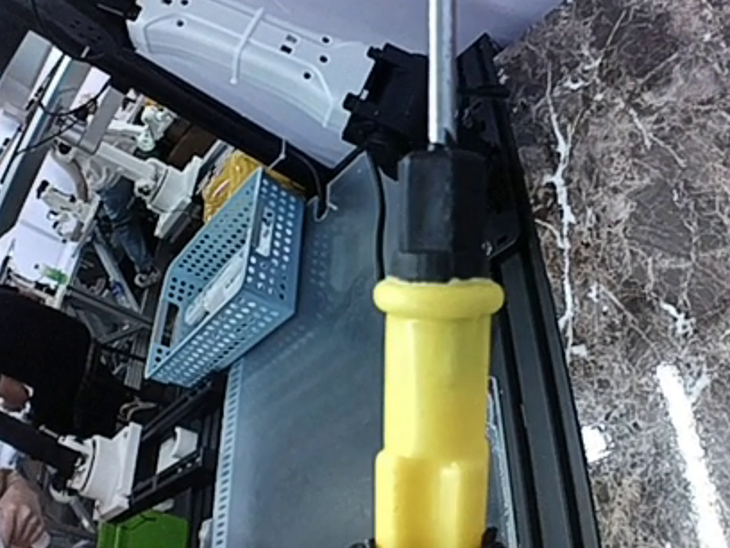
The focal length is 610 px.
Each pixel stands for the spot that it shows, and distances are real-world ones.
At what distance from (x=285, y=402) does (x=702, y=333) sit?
0.46m

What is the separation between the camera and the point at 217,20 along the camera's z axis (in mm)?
435

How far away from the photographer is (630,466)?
1.039 feet

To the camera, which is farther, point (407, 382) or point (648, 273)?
point (648, 273)

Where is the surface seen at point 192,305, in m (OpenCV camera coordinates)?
(-0.267, 0.048, 0.923)

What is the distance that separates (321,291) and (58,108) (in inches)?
19.19

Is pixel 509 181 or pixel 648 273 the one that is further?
pixel 509 181

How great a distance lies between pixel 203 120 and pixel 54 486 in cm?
65.8

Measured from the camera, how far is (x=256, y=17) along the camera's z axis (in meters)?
0.44

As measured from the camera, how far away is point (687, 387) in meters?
0.31

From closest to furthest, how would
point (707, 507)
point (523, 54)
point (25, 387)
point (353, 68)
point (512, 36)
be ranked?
point (707, 507)
point (353, 68)
point (523, 54)
point (512, 36)
point (25, 387)

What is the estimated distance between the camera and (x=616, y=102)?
0.45 m

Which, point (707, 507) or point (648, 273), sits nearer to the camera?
point (707, 507)

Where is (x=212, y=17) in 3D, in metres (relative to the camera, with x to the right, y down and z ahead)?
(-0.121, -0.195, 0.434)

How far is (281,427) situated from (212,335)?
174mm

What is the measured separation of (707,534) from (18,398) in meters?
2.44

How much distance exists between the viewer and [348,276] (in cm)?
66.0

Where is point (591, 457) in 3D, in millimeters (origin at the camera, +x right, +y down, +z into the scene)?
(135, 112, 341)

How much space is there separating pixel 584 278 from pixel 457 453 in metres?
0.35

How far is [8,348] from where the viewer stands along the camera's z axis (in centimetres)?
226.9

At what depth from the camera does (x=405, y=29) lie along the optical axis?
65.3 cm

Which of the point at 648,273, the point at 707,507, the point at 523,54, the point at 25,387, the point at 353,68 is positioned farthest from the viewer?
the point at 25,387

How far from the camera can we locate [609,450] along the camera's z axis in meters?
0.33
